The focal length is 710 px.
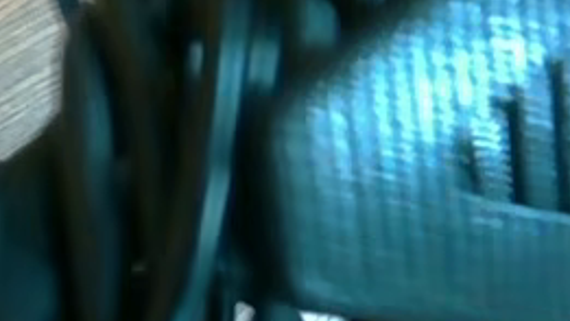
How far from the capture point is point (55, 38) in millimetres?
236

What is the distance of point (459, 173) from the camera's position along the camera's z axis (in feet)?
0.186

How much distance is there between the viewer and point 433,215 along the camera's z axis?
0.184ft

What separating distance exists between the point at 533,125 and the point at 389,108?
0.47 inches

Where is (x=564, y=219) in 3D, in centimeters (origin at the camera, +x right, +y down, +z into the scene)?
(2.2, 0.5, 6.1)

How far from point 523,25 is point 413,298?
0.023 meters

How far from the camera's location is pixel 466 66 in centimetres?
5.8

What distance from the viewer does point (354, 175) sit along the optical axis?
55 millimetres

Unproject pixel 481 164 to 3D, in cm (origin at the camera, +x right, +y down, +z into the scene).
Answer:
(1.5, 0.0, 5.7)

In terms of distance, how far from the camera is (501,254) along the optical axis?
0.058 m

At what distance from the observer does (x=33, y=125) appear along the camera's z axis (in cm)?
22.0

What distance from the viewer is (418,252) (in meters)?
0.056

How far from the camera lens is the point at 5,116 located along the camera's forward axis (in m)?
0.215

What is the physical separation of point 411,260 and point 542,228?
1.1cm

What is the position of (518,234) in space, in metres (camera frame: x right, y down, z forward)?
(0.018, 0.006, 0.059)
